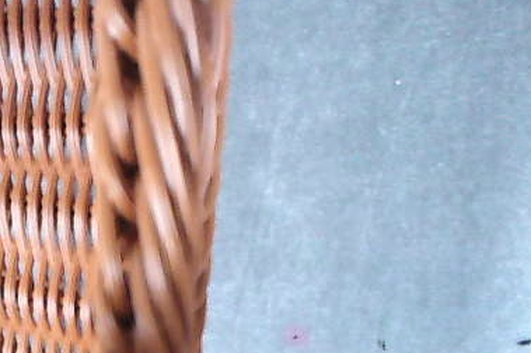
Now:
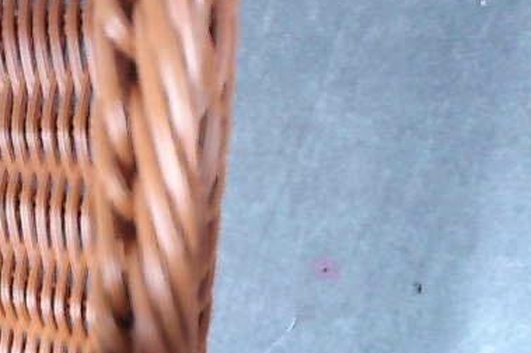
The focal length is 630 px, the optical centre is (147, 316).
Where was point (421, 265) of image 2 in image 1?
[381, 323]
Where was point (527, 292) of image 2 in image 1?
[486, 338]
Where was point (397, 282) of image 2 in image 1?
[361, 341]
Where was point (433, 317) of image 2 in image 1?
out of view
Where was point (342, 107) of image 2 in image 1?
[288, 190]
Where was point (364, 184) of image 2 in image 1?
[318, 255]
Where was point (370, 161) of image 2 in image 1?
[320, 234]
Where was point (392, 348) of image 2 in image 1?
out of view
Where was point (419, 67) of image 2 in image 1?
[350, 147]
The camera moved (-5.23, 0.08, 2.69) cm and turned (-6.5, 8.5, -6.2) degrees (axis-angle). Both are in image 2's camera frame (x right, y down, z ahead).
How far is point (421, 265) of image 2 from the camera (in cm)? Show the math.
Match in image 1: (381, 323)
Lens distortion: small
With the camera's turn undone = (381, 323) rotated by (6.5, -8.5, 6.2) degrees = (282, 272)
Parallax in x = 282 - 421 = -139 px
Pixels from centre = 282 - 147 = 135 px
Depth = (focal length * move right - pixels from centre * move ahead) / parallax = (630 * (-5.23) - 135 * 2.69) / (-139) = (-3294.9 - 363.15) / (-139) = -3658.05 / (-139) = 26.3 cm
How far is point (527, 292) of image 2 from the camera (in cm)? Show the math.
Match in image 1: (486, 338)
Lens distortion: small
With the camera's turn undone = (486, 338) rotated by (6.5, -8.5, 6.2) degrees = (373, 297)
Parallax in x = 373 - 527 = -154 px
Pixels from centre = 373 - 147 = 226 px
Depth = (focal length * move right - pixels from centre * move ahead) / parallax = (630 * (-5.23) - 226 * 2.69) / (-154) = (-3294.9 - 607.94) / (-154) = -3902.84 / (-154) = 25.3 cm
